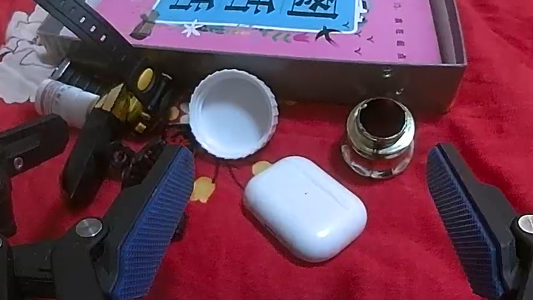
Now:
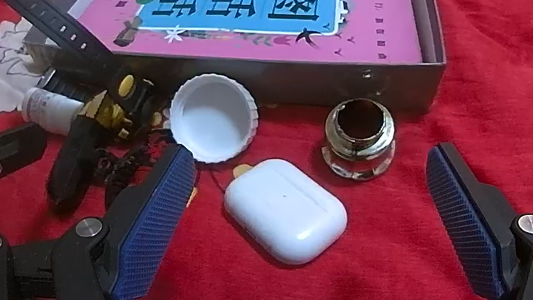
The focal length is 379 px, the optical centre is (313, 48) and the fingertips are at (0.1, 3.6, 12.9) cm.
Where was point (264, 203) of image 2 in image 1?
[284, 200]
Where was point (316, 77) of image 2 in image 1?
[335, 75]
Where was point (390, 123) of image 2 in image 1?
[410, 123]
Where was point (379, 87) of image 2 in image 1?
[398, 86]
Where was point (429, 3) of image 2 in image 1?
[448, 5]
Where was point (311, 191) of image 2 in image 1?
[332, 188]
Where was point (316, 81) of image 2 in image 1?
[336, 79]
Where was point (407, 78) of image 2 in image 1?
[426, 78]
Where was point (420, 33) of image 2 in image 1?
[438, 34]
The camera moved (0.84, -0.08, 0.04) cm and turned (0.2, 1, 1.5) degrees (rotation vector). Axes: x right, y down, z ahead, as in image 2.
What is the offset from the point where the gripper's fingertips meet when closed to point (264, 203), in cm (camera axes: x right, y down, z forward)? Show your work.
Same point in image 1: (284, 200)
Lens distortion: too large to triangulate
Depth by eye ≈ 16.8 cm
Right of the camera ≈ -2.3 cm
Down from the camera ≈ 7.3 cm
Offset = (right, down, depth) − fingertips = (-2.3, 7.3, 16.8) − (0.1, 3.6, 12.9) = (-2.4, 3.7, 3.9) cm
Would the fingertips close on that exact spot? no
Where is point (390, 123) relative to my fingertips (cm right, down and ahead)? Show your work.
Same point in image 1: (410, 123)
Lens distortion: too large to triangulate
Depth by eye ≈ 19.3 cm
Right of the camera = (x − centre x) × depth ÷ focal length = (390 − 313) × 19.3 ÷ 379 = 3.9 cm
Down from the camera = (y − centre y) × depth ÷ focal length = (123 − 48) × 19.3 ÷ 379 = 3.8 cm
Offset = (right, down, depth) − fingertips = (3.9, 3.8, 19.3) − (0.1, 3.6, 12.9) = (3.8, 0.2, 6.4) cm
Would the fingertips close on that exact spot? no
